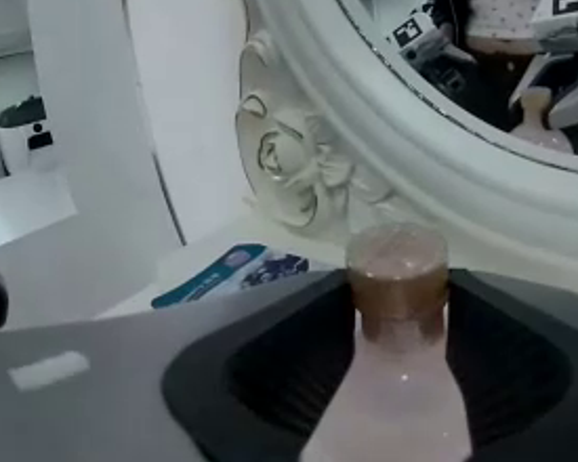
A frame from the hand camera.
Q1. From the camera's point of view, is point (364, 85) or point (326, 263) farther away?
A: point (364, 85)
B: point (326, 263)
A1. B

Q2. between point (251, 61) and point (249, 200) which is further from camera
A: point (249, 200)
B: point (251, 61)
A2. A

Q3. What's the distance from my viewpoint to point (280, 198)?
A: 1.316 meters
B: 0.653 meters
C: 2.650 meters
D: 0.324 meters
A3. D

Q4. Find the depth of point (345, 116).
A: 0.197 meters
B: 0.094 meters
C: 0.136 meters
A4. A

